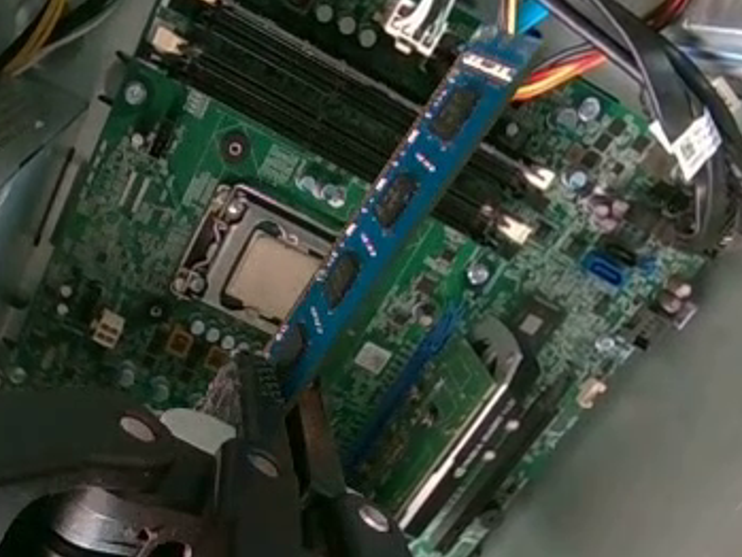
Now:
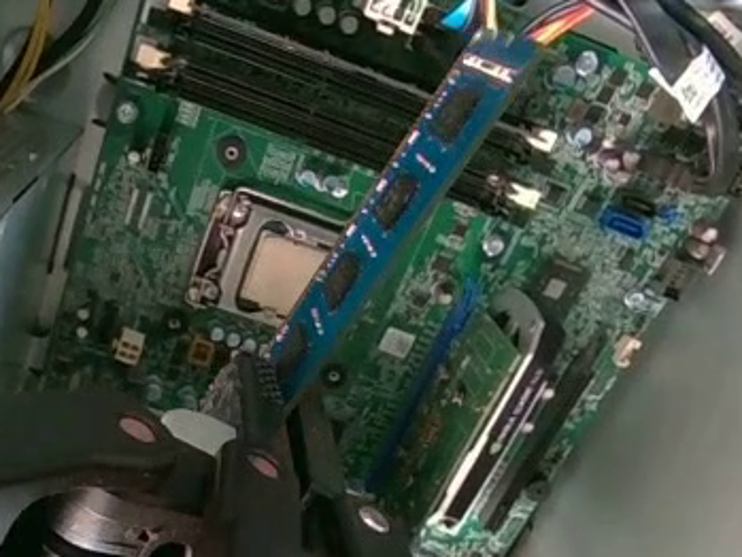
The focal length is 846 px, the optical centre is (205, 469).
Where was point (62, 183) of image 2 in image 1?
[61, 156]
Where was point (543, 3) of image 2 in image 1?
[558, 44]
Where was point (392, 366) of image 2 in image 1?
[365, 380]
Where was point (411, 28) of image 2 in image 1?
[428, 50]
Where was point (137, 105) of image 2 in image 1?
[146, 87]
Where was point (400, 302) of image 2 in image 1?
[381, 319]
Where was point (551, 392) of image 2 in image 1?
[516, 423]
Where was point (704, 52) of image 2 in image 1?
[706, 114]
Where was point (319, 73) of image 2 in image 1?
[332, 81]
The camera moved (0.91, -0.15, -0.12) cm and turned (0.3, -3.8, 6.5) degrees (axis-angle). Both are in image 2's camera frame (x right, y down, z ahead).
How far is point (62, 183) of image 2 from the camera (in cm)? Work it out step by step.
Same point in image 1: (61, 156)
Lens distortion: small
Corrected for the turn = (61, 156) rotated by (-0.3, 3.8, -6.5) degrees = (85, 179)
Disparity in x = 85 - 62 = 23 px
Pixels from centre = 85 - 205 = -120 px
Depth = (focal length × move right - pixels from centre × move ahead) / disparity = (846 × 0.91 - (-120) × (-0.12)) / 23 = (769.86 - 14.4) / 23 = 755.46 / 23 = 32.8 cm
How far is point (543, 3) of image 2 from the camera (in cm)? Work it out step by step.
Same point in image 1: (558, 44)
Lens distortion: too large to triangulate
Estimated depth ≈ 28.9 cm
